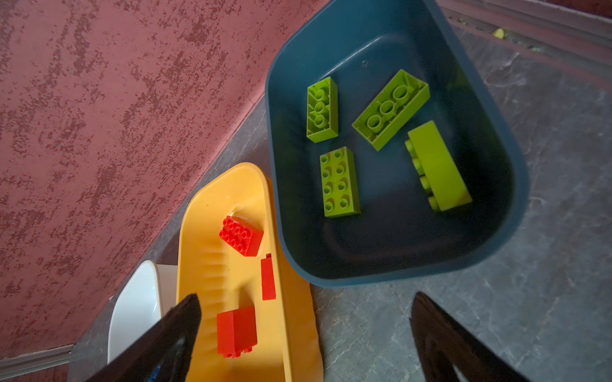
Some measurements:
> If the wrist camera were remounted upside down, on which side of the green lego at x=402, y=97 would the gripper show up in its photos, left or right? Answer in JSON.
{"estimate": "right"}
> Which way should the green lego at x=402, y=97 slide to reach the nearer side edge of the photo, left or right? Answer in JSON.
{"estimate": "right"}
